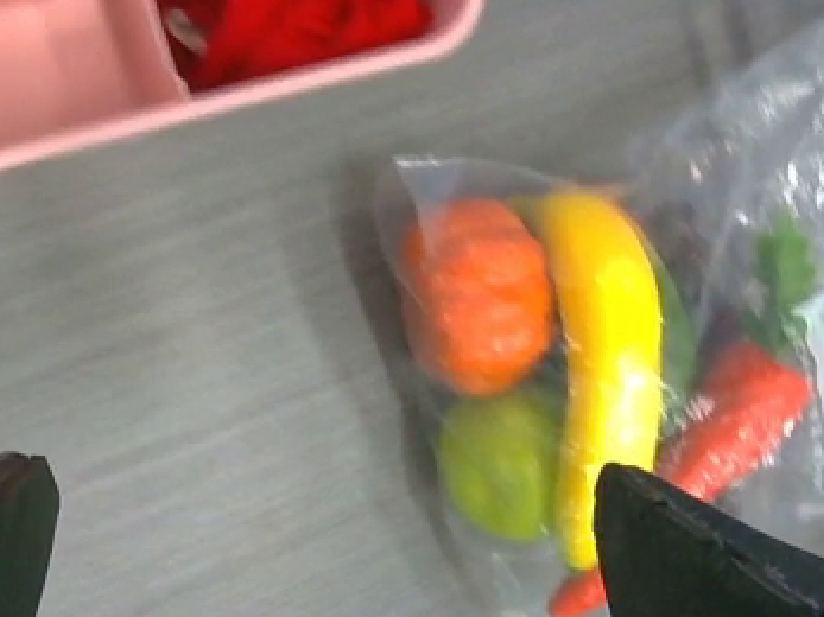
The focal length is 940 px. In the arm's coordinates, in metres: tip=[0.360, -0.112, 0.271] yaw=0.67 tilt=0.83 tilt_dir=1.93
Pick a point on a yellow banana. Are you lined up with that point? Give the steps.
Yellow banana: at (594, 245)
Where the gripper would land if it went straight down: (129, 344)
Error right in the image ≈ 0.164 m
Error up in the image ≈ 0.041 m
Image right, in the arm's axes = (cos(yaw), sin(yaw)) = (cos(0.67), sin(0.67)) = (0.784, 0.621)
Image up, in the arm's axes = (-sin(yaw), cos(yaw)) = (-0.621, 0.784)
Move = error right · image right + error up · image up = 0.164 · (0.784, 0.621) + 0.041 · (-0.621, 0.784) = (0.103, 0.134) m
Target = tip + move = (0.360, -0.112) + (0.103, 0.134) = (0.463, 0.022) m
Length of the move = √(0.103² + 0.134²) = 0.169 m
Lined up (within 0.02 m)? 0.169 ≥ 0.02, so no
